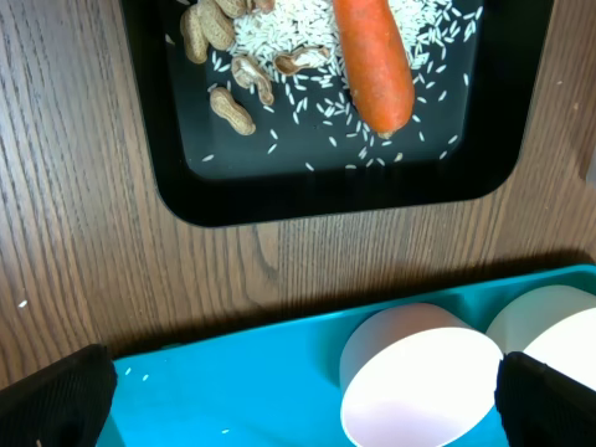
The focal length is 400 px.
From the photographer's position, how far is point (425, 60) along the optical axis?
218mm

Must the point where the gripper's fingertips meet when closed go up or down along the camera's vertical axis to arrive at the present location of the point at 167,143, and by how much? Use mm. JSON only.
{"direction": "up", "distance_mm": 73}

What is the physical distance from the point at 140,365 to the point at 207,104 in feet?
0.598

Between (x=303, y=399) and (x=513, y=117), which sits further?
(x=303, y=399)

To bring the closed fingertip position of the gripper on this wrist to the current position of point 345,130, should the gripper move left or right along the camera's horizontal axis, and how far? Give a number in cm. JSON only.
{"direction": "right", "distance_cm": 2.6}

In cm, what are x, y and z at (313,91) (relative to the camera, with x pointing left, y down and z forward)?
(-0.8, -7.0, 21.5)

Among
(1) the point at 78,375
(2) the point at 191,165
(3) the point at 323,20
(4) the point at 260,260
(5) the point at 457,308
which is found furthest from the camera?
(5) the point at 457,308

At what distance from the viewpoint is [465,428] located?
29.7 cm

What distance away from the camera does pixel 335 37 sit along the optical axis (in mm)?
203

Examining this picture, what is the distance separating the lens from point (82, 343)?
0.263 meters

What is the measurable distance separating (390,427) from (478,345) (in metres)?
0.091

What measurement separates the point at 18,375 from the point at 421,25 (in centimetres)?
32.6

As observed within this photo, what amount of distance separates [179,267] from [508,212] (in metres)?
0.225

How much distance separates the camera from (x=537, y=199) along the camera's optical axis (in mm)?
278

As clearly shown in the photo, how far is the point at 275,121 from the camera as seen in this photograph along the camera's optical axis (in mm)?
218

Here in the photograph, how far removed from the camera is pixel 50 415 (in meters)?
0.073

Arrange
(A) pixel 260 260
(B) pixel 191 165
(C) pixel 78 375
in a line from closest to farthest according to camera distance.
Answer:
(C) pixel 78 375 < (B) pixel 191 165 < (A) pixel 260 260

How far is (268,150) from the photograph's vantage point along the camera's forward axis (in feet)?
0.739

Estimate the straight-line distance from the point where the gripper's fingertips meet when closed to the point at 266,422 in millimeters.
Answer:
263

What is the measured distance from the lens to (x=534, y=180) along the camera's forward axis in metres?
0.270

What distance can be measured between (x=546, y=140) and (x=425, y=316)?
0.458 feet

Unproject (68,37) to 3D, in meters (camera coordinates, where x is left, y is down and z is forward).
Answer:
(0.106, -0.086, 0.188)

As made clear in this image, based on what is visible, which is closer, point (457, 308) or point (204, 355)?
point (204, 355)

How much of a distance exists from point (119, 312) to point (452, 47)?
253 mm

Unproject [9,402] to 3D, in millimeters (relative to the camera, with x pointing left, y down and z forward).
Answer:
(46, 29, 65)

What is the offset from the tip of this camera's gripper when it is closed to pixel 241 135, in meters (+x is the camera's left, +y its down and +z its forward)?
(0.032, -0.081, 0.124)

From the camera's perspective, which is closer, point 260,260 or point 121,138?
point 121,138
